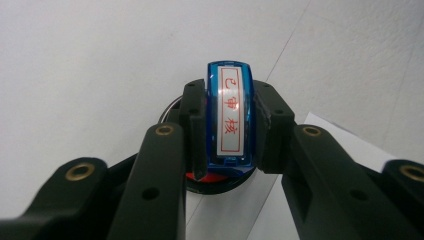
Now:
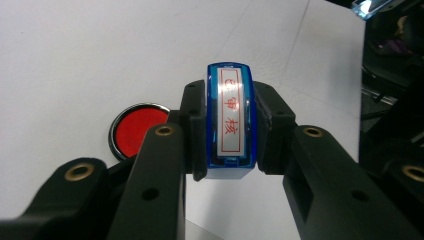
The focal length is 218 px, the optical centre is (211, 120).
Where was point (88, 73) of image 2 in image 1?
[125, 41]
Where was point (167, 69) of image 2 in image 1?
[232, 33]
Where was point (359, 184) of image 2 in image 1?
on the gripper
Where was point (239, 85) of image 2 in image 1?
moved
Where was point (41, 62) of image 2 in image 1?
[67, 26]
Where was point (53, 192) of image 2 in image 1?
on the gripper
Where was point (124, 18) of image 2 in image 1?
out of view
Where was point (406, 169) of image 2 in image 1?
on the gripper
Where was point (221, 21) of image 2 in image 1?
out of view
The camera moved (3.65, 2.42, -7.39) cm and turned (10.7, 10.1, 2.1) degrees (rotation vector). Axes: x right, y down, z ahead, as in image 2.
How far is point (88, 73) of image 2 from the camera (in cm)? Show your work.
Same point in image 1: (125, 41)
Lens distortion: small
Corrected for the turn = (125, 41) rotated by (-10.7, -10.1, -2.1) degrees = (80, 84)
Shift in y = 84 - 73 = 11 px
Pixels from centre = 84 - 120 = -36 px
Depth = (focal length * move down - pixels from centre * move ahead) / shift = (218 * 2.42 - (-36) * (-7.39)) / 11 = (527.56 - 266.04) / 11 = 261.52 / 11 = 23.8 cm
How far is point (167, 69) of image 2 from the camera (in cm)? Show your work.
Same point in image 1: (232, 33)
Lens distortion: small
Corrected for the turn = (232, 33) rotated by (-10.7, -10.1, -2.1) degrees = (191, 78)
Shift in x = 191 - 167 = 24 px
Pixels from centre = 191 - 211 = -20 px
Depth = (focal length * move right - pixels from centre * move ahead) / shift = (218 * 3.65 - (-20) * (-7.39)) / 24 = (795.7 - 147.8) / 24 = 647.9 / 24 = 27.0 cm
